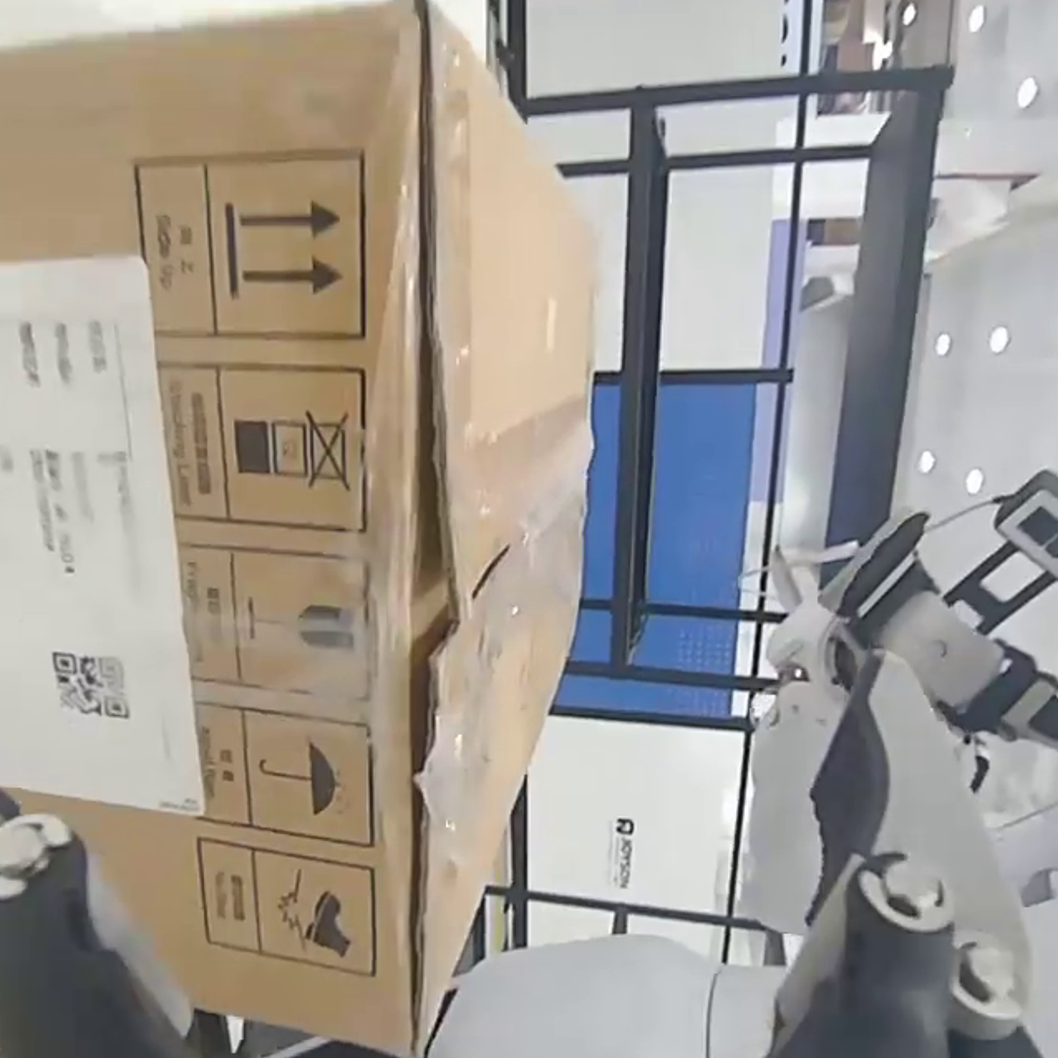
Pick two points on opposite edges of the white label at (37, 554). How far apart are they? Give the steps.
True span ≈ 13.1 cm
Endpoints: (4, 263), (65, 795)
Span in pixels = √((65 − 4)² + (795 − 263)²) = 535 px
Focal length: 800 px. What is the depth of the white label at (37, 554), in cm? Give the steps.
Distance from the camera = focal length × true span / span in pixels = 800 × 13.1 / 535 = 19.6 cm
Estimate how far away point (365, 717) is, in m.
0.179
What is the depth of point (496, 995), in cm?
59.1
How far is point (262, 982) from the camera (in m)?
0.212
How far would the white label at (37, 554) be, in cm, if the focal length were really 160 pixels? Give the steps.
Distance from the camera = focal length × true span / span in pixels = 160 × 13.1 / 535 = 3.9 cm
